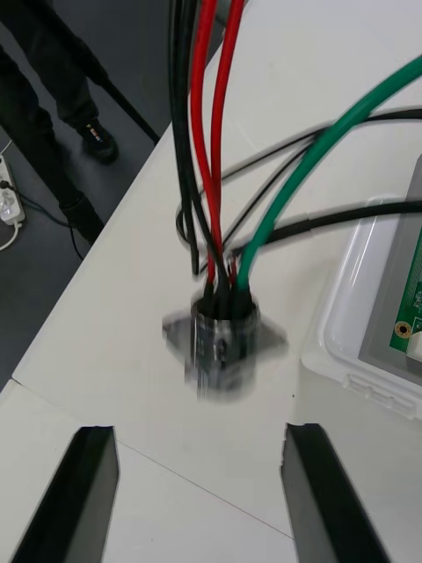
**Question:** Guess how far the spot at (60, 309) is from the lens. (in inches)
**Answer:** The spot at (60, 309) sits about 14.7 in away.

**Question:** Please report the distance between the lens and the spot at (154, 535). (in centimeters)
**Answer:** 28.9 cm or so.

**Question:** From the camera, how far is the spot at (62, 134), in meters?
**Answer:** Somewhere near 1.325 m.

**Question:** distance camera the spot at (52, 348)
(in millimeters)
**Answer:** Maybe 357 mm.

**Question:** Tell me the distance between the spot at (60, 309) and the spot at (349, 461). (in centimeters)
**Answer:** Best guess: 31.9 cm.

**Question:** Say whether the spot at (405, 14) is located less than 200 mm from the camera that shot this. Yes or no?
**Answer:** No.

